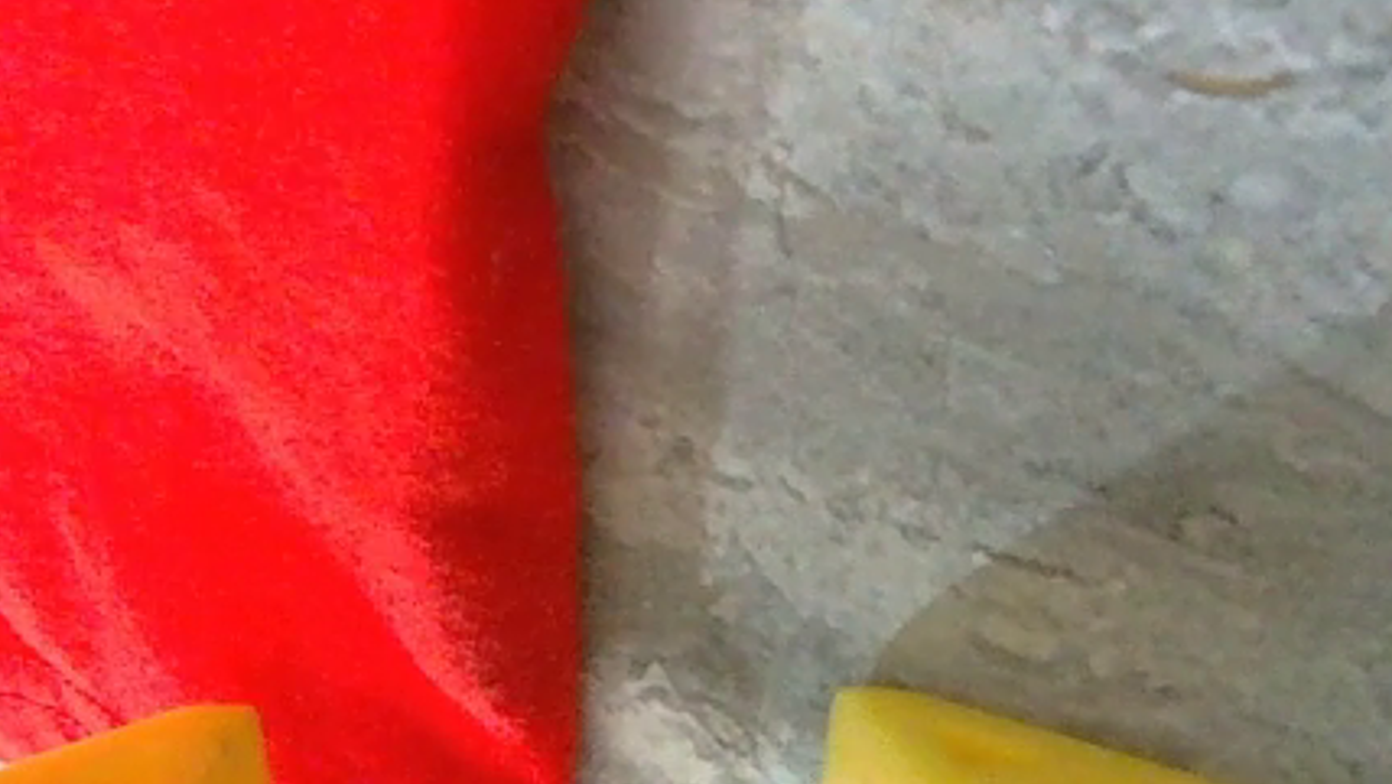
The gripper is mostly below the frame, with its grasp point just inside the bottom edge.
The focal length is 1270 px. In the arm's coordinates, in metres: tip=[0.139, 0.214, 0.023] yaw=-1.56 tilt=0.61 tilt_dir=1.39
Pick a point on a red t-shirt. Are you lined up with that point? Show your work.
Red t-shirt: at (108, 148)
Where the gripper would land if it went straight down: (640, 665)
Offset right in the image ≈ -0.050 m
Offset up in the image ≈ 0.040 m
Image right, in the arm's axes = (cos(yaw), sin(yaw)) = (cos(-1.56), sin(-1.56)) = (0.011, -1.000)
Image up, in the arm's axes = (-sin(yaw), cos(yaw)) = (1.000, 0.011)
Move = offset right × image right + offset up × image up = -0.050 × (0.011, -1.000) + 0.040 × (1.000, 0.011) = (0.039, 0.050) m
Target = tip + move = (0.139, 0.214) + (0.039, 0.050) = (0.178, 0.264) m
Length of the move = √(0.039² + 0.050²) = 0.063 m
Lined up (within 0.02 m)? 0.063 ≥ 0.02, so no
